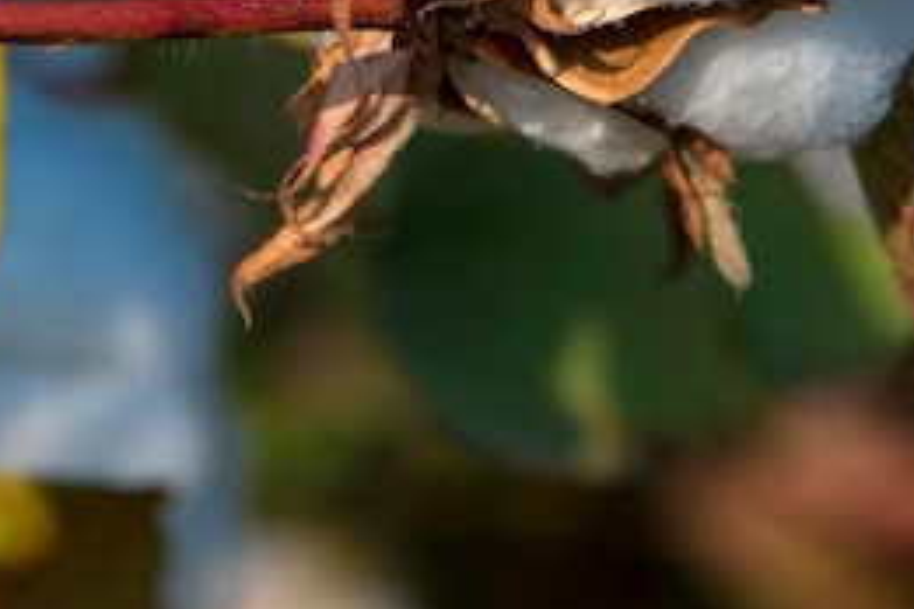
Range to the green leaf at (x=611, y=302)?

Depth: 58.9 centimeters.

